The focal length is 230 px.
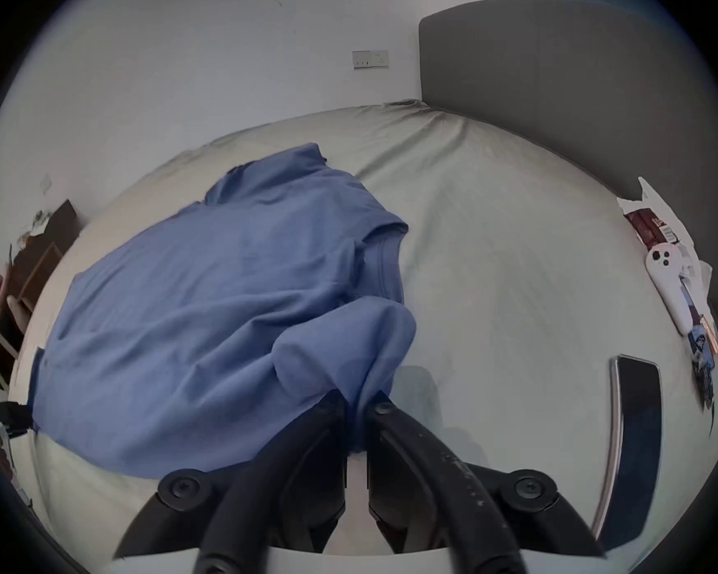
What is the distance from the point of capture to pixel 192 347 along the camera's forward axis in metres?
0.143

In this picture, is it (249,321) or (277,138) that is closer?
(249,321)

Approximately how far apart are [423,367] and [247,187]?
33.4 centimetres

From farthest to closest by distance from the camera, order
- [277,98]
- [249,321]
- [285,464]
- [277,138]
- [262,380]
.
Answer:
[277,98]
[277,138]
[249,321]
[262,380]
[285,464]

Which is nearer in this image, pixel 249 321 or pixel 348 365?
pixel 348 365

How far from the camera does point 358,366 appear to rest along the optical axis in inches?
4.01

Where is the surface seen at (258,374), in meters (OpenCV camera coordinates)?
(-0.062, 0.054, 0.129)

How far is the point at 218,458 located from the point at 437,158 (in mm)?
450

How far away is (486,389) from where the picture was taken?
0.381 ft

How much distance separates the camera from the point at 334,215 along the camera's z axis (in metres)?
0.228

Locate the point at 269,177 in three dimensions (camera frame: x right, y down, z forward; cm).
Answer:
(-13.1, -16.2, 30.5)

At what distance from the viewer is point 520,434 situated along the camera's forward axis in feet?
0.310

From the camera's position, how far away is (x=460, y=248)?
0.635 feet

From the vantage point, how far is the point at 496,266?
0.176 meters

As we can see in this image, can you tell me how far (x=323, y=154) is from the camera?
0.389 metres

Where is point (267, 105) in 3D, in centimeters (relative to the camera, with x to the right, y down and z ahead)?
(-43.1, -85.1, 82.9)

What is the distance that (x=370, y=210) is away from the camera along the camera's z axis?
22.2cm

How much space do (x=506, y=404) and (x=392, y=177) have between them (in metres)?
0.287

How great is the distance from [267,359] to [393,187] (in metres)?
0.240

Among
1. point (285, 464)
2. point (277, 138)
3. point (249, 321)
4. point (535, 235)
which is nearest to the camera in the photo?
point (285, 464)

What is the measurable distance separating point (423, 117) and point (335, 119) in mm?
306

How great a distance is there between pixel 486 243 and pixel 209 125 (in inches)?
50.07

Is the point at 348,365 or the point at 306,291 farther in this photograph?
the point at 306,291
